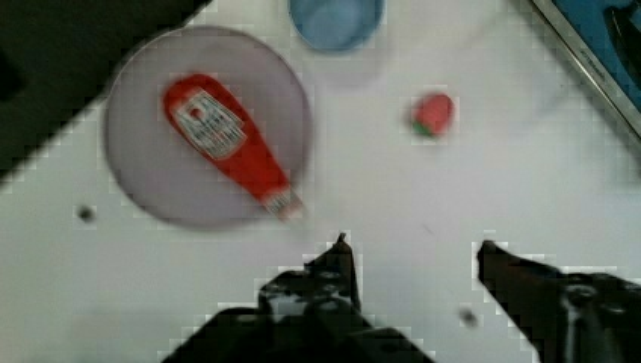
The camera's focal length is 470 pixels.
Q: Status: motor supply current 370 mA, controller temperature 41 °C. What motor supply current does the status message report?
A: 370 mA
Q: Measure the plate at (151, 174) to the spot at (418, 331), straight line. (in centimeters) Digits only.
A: 36.9
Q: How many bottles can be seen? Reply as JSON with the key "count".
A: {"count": 1}
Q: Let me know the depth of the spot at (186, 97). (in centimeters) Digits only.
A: 51.9
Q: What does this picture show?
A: A view from above of a white surface with a red bottle lying on a round grey plate, a small red and green strawberry-like item, a blue round container, and dark gripper fingers at the bottom edge.
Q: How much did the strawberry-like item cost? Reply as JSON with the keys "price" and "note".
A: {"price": null, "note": "The photo can't show what it cost."}
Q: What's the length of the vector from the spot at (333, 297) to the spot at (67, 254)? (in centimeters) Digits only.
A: 54.5
